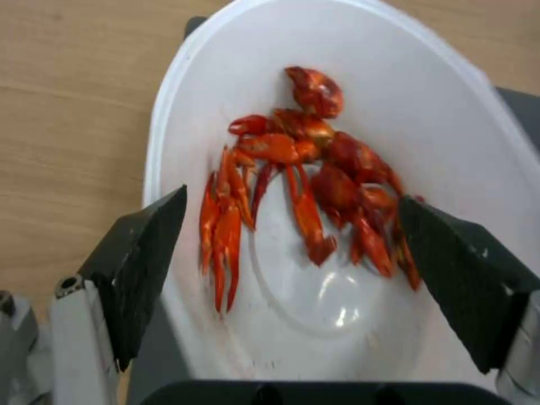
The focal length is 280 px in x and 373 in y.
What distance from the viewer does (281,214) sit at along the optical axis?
22.4 cm

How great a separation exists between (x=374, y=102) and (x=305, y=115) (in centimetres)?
5.6

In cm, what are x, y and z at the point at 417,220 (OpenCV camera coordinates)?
(5.7, 0.5, 10.7)

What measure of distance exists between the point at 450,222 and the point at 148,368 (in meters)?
0.177

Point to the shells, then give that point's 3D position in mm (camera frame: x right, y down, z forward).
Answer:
[336,188], at (50, -9, 209)

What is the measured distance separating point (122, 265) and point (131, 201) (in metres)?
0.152

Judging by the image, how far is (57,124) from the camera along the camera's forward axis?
0.226 metres

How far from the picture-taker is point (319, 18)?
0.199 metres

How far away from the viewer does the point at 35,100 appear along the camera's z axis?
9.05 inches

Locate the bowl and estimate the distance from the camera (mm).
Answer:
(349, 67), 214 mm

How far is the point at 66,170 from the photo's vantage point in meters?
0.213

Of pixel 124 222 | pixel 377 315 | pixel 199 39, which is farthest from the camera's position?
pixel 377 315

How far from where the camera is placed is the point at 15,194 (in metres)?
0.199

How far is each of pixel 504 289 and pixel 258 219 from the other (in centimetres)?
16.5

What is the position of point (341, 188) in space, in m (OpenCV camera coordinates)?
(0.054, -0.008, 0.208)

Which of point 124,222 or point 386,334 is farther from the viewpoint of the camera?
point 386,334

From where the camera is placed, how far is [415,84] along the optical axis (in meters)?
0.206

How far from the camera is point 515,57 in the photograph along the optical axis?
15.65 inches
